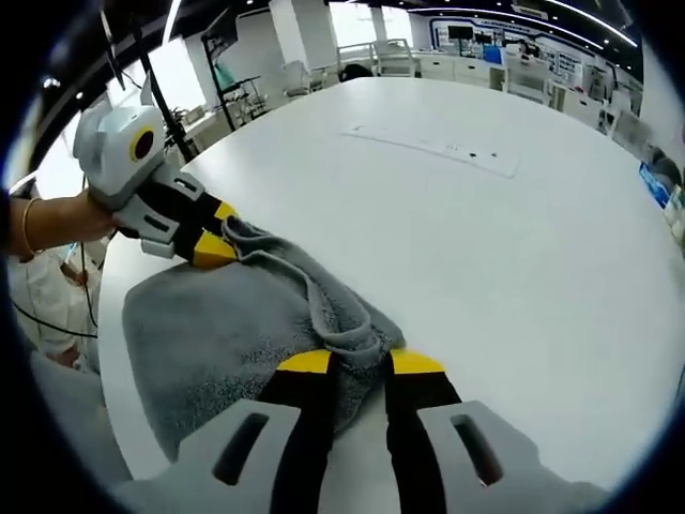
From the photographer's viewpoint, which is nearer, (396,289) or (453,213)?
(396,289)

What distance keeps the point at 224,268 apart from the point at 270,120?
0.57 metres

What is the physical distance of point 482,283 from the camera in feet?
0.47

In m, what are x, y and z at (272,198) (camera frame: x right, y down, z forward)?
(-0.099, -0.062, 0.256)

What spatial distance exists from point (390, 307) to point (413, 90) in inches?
25.45

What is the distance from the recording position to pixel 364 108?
1.441 ft

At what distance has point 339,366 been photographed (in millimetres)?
99

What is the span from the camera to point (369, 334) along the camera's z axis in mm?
109

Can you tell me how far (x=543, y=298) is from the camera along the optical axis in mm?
122

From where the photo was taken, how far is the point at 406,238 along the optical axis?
7.11 inches

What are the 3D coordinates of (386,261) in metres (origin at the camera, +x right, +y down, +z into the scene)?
(0.024, 0.008, 0.170)

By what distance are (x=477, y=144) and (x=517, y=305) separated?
24.9 centimetres

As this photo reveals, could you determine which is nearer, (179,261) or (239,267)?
(239,267)

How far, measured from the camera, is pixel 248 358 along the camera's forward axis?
4.17 inches

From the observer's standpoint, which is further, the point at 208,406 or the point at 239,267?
the point at 239,267

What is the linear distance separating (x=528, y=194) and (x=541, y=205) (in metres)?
0.02

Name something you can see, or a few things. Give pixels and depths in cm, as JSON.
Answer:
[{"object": "long pale strip", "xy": [434, 148], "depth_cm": 27.1}, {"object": "tabletop", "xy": [504, 246], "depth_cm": 15.7}, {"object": "towel", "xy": [215, 331], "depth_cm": 11.7}]

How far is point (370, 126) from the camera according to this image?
351 millimetres
